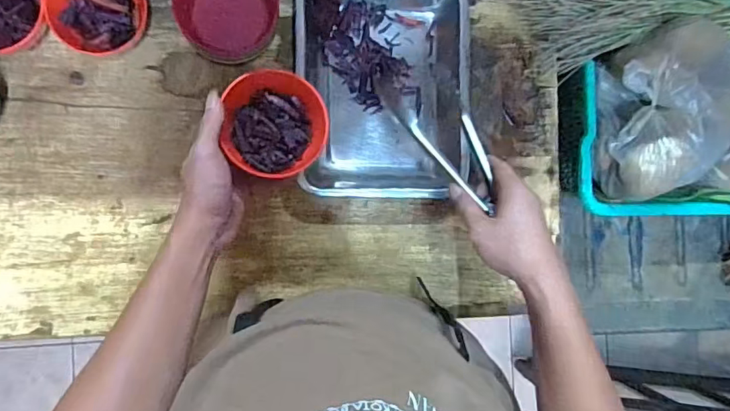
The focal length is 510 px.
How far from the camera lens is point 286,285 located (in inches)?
25.89

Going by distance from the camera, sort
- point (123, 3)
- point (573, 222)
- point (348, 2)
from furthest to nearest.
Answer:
point (573, 222)
point (348, 2)
point (123, 3)

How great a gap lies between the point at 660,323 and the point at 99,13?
2.939ft

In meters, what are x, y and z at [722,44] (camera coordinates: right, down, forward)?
(0.457, -0.206, 0.661)

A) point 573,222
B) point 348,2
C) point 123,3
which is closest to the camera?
point 123,3

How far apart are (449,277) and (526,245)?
224 millimetres

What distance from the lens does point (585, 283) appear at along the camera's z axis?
0.80 meters

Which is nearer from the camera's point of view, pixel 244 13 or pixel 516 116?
pixel 244 13

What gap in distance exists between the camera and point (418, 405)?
0.33 m

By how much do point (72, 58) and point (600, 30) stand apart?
2.196ft

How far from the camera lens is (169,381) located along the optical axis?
0.41 metres

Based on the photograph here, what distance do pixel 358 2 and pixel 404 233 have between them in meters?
0.31

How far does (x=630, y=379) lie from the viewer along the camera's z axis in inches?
53.52

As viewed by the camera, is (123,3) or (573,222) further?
(573,222)

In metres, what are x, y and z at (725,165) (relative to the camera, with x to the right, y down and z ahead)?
(0.484, -0.055, 0.700)

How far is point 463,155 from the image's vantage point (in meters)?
0.65

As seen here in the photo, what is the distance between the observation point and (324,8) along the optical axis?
25.50 inches

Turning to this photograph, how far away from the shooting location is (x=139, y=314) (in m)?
0.41

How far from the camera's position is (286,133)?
53.3 cm

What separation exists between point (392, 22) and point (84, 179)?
0.44m

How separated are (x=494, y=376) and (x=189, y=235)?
0.34 metres

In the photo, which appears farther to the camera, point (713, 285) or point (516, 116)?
point (713, 285)

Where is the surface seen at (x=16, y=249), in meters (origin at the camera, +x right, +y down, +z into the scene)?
(-0.421, 0.053, 0.602)
